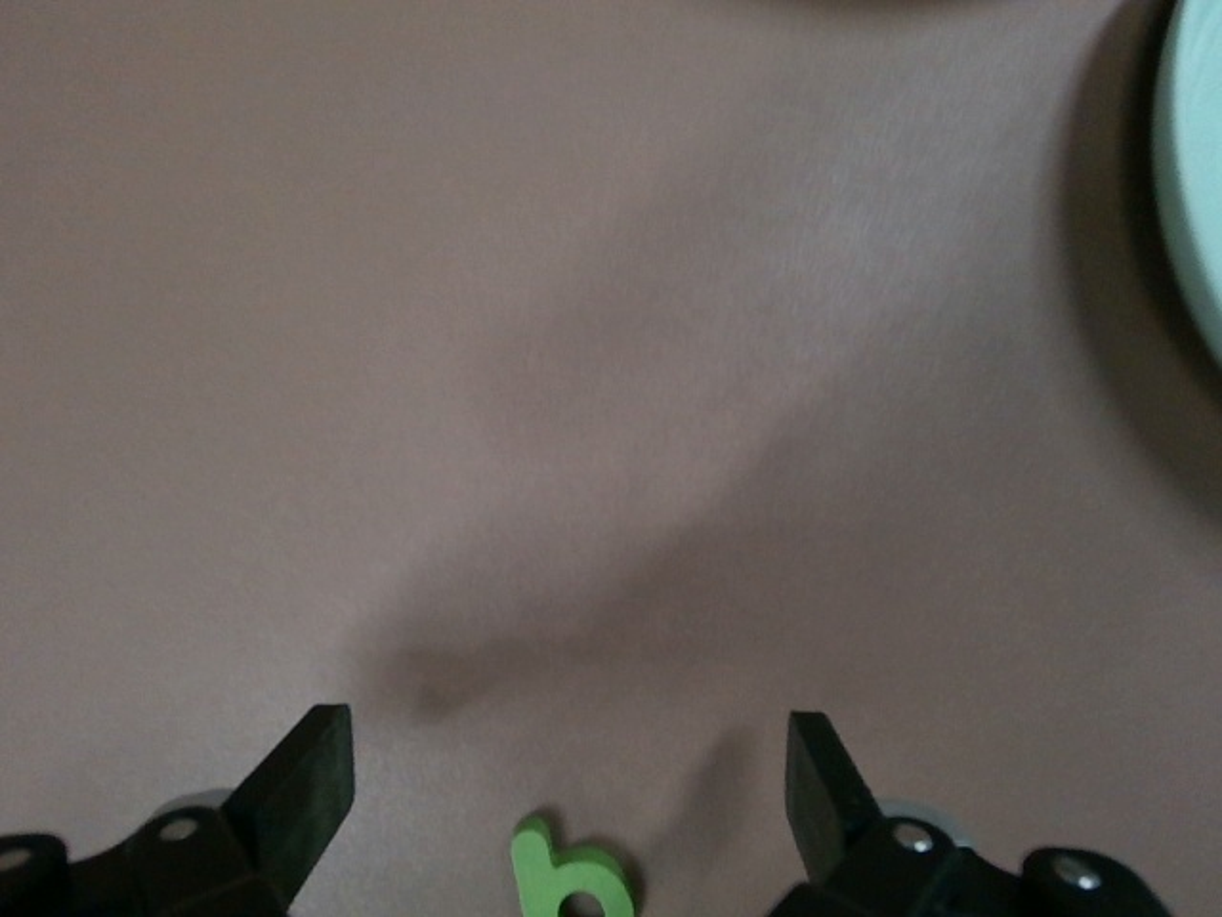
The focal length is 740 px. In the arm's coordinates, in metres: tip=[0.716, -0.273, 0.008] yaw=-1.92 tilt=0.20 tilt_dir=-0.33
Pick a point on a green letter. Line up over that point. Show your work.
Green letter: pixel (548, 877)
Where the gripper would land: (574, 732)
Gap right in the image ≈ -0.007 m
Gap up in the image ≈ -0.032 m
Image right, in the arm's axes = (cos(yaw), sin(yaw)) = (cos(-1.92), sin(-1.92)) = (-0.342, -0.940)
Image up, in the arm's axes = (-sin(yaw), cos(yaw)) = (0.940, -0.342)
Move = gap right × image right + gap up × image up = -0.007 × (-0.342, -0.940) + (-0.032) × (0.940, -0.342) = (-0.028, 0.018) m
Target = tip + move = (0.716, -0.273) + (-0.028, 0.018) = (0.688, -0.255) m
Length of the move = √((-0.028)² + 0.018²) = 0.033 m
Lined up before moving (within 0.02 m)? 0.033 ≥ 0.02, so no
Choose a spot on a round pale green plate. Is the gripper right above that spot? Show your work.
Round pale green plate: pixel (1190, 77)
Where the gripper would land: (574, 732)
Gap right in the image ≈ 0.142 m
Gap up in the image ≈ 0.145 m
Image right, in the arm's axes = (cos(yaw), sin(yaw)) = (cos(-1.92), sin(-1.92)) = (-0.342, -0.940)
Image up, in the arm's axes = (-sin(yaw), cos(yaw)) = (0.940, -0.342)
Move = gap right × image right + gap up × image up = 0.142 × (-0.342, -0.940) + 0.145 × (0.940, -0.342) = (0.088, -0.183) m
Target = tip + move = (0.716, -0.273) + (0.088, -0.183) = (0.804, -0.456) m
Length of the move = √(0.088² + (-0.183)²) = 0.203 m
Lined up (within 0.02 m)? 0.203 ≥ 0.02, so no
